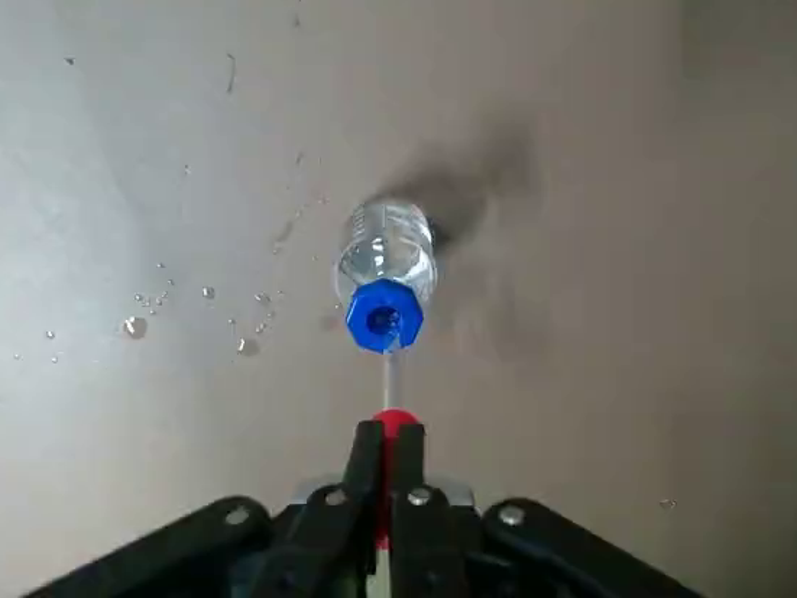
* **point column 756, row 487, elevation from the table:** 0.0 centimeters.
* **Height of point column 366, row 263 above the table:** 7.1 centimeters.
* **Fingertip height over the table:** 21.2 centimeters.
